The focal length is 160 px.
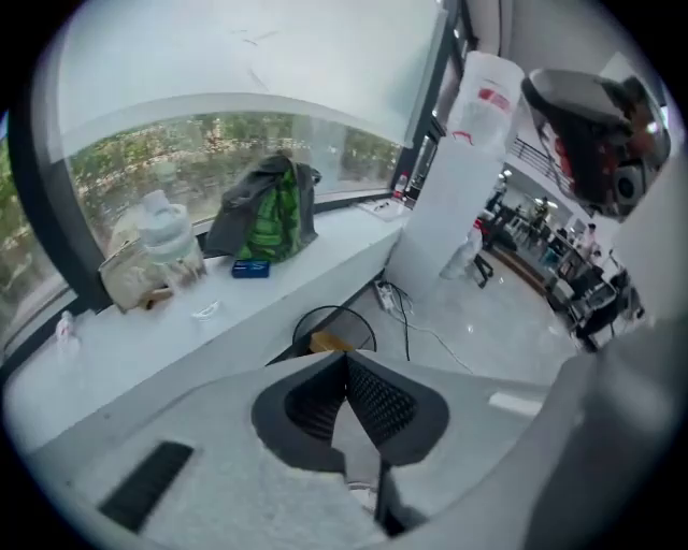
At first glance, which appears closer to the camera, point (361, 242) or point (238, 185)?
point (238, 185)

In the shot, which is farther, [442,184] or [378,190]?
[378,190]

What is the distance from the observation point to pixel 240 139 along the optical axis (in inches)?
14.47

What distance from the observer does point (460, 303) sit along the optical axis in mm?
1081

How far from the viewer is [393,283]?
101.8 centimetres

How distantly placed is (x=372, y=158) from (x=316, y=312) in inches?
38.62

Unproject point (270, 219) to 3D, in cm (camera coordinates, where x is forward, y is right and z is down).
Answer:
(36.0, -18.0, -12.7)

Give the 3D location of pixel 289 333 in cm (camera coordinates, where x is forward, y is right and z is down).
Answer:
(48.1, -17.6, 19.6)

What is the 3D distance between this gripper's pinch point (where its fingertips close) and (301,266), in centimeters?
36.3

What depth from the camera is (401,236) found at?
85.1cm

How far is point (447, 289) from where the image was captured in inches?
46.04

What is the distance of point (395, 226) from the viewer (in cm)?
80.7

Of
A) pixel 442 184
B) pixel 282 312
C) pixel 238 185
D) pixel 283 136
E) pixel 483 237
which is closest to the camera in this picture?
pixel 238 185

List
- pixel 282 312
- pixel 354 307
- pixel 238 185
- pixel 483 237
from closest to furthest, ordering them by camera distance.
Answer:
pixel 238 185 → pixel 282 312 → pixel 354 307 → pixel 483 237

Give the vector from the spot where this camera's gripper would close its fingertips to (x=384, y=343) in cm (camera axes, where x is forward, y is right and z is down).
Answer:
(63.6, 18.4, 29.6)

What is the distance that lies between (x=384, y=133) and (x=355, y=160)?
0.932 feet

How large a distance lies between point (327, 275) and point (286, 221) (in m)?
0.187

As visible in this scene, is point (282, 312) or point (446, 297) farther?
point (446, 297)

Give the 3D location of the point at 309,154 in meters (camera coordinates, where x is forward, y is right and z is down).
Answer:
(0.596, -0.154, -0.507)

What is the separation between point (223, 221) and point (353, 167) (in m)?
0.794

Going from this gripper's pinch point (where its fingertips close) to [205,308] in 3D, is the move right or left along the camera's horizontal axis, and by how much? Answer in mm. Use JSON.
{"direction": "left", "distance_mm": 306}

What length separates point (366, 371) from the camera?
0.082m

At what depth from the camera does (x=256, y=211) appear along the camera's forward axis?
0.327 m

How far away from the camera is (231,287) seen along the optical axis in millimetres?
338

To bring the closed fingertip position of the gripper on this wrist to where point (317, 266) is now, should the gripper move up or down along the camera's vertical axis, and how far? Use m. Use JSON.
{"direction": "up", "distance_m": 0.068}

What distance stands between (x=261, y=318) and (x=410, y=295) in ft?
2.919

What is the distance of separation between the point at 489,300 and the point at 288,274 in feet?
5.611
